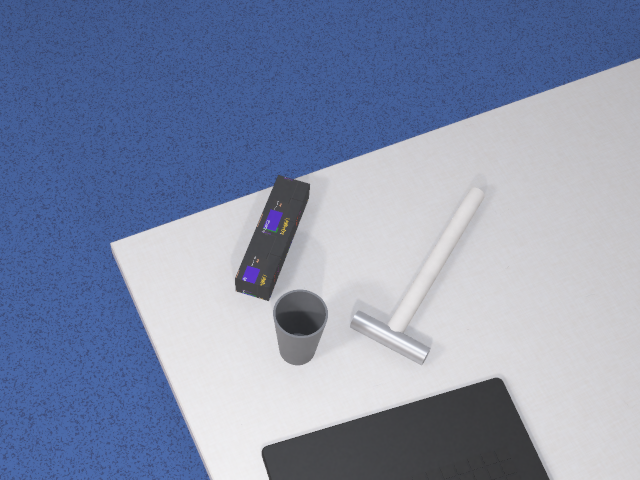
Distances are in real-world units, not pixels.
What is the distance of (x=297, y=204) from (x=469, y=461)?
432mm

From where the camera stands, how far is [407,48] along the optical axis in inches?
114.69

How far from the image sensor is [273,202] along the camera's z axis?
1.420 meters

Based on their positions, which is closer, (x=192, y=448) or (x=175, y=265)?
(x=175, y=265)

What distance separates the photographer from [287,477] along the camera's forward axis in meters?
1.227

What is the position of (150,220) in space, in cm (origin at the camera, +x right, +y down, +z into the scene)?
(-43.3, -5.0, 252.8)

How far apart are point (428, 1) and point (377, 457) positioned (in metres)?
2.058

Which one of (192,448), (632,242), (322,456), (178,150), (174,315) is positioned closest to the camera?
(322,456)

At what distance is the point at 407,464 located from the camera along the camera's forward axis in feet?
4.087

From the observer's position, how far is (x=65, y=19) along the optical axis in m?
2.892

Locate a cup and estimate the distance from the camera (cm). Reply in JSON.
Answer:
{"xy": [299, 321], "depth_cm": 132.4}

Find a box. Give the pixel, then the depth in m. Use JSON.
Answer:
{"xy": [272, 238], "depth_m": 1.386}

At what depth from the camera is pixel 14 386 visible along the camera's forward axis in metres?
2.259

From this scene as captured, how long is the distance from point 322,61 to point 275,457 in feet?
5.927

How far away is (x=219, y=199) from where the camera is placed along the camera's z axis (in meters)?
2.577

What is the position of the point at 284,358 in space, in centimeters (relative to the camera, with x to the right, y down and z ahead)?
(-4.7, 15.8, 132.0)

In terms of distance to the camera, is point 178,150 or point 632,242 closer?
point 632,242

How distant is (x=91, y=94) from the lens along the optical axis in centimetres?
274.3

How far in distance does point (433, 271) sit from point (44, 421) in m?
1.191
